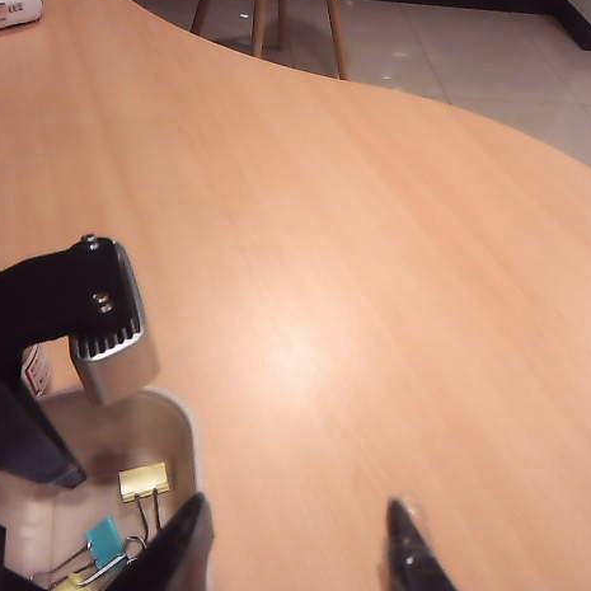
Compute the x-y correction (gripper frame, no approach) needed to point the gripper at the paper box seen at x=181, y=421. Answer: left 91 mm, down 159 mm
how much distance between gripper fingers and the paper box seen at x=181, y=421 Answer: approx. 256 mm
